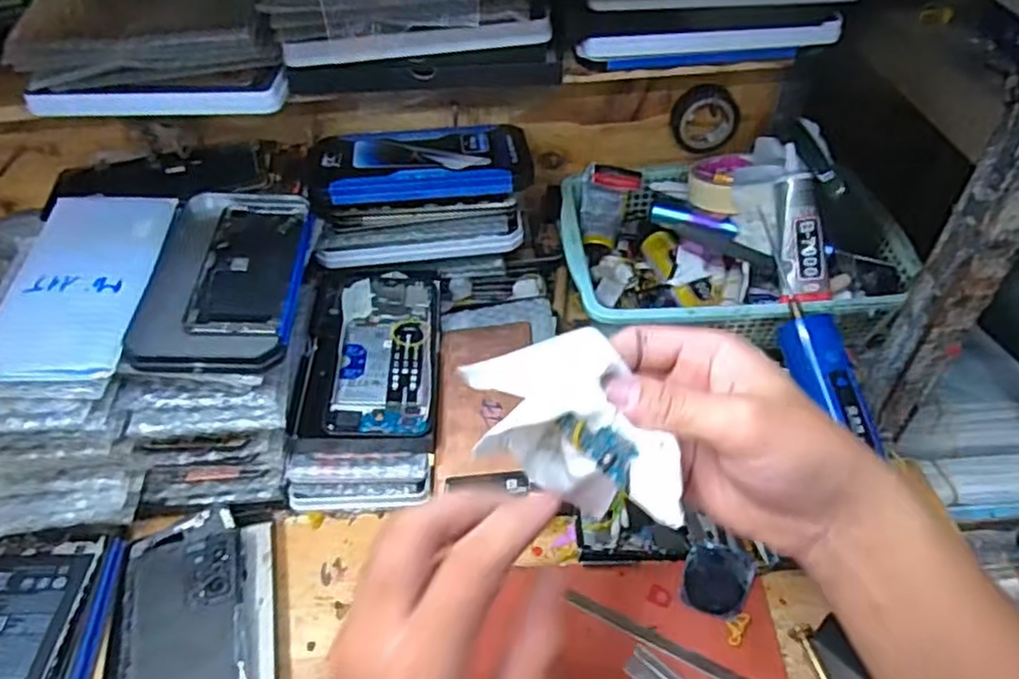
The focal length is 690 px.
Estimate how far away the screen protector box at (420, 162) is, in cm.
56.4
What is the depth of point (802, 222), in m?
0.533
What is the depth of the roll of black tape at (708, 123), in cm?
60.1
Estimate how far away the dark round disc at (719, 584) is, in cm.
43.2
